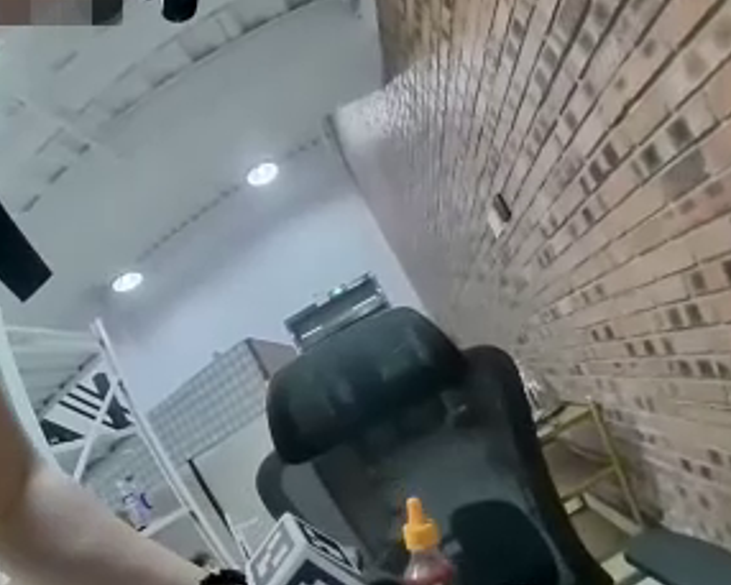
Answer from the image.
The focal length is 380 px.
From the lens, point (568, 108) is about 765 mm away.
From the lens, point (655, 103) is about 525 mm away.
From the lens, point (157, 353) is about 4700 mm away.
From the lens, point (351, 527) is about 582 mm away.
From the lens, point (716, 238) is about 484 mm away.
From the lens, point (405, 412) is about 627 mm away.
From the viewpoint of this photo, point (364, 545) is 566 mm away.
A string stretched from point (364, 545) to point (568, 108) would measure 960 mm.
